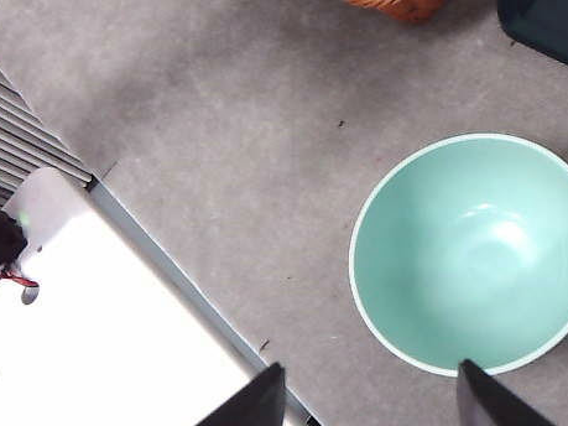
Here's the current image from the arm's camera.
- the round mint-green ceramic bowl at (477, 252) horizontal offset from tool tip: 61mm to the right
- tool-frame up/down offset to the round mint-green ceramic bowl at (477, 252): 46mm down
